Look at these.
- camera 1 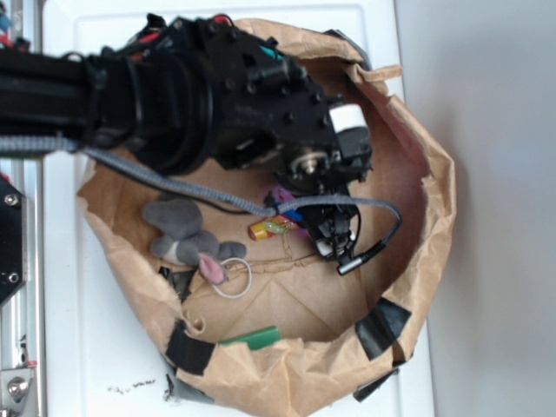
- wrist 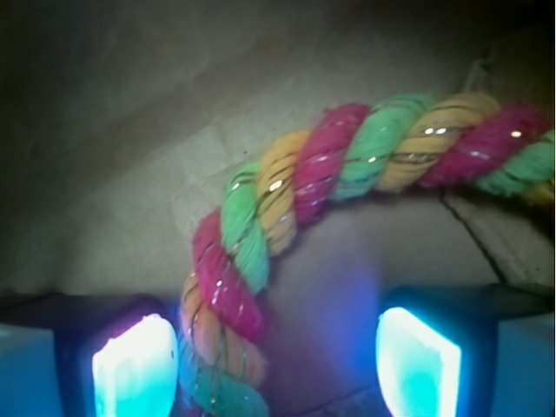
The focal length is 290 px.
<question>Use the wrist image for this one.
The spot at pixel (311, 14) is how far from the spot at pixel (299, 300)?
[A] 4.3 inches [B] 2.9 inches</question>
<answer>B</answer>
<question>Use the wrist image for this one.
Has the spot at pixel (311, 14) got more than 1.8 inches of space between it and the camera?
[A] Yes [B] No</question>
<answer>A</answer>
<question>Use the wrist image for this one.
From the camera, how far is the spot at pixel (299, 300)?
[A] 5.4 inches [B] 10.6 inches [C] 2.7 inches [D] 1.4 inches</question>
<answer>C</answer>
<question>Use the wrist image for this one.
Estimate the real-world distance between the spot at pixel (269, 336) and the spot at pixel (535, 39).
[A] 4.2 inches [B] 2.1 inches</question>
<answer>A</answer>
